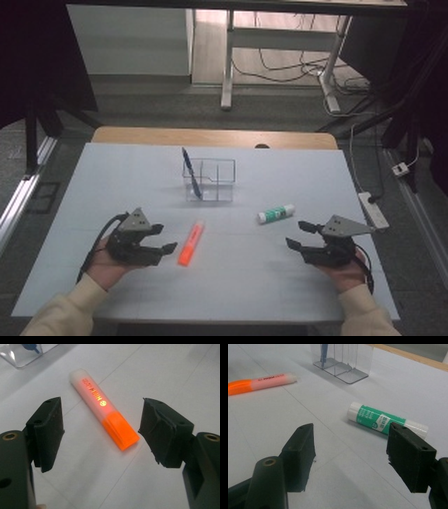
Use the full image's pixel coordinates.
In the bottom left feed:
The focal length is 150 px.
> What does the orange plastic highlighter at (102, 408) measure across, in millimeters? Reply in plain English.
The real width of the orange plastic highlighter at (102, 408) is roughly 23 millimeters.
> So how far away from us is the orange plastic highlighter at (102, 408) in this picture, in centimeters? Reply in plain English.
In camera coordinates, the orange plastic highlighter at (102, 408) has a depth of 17.6 centimeters.
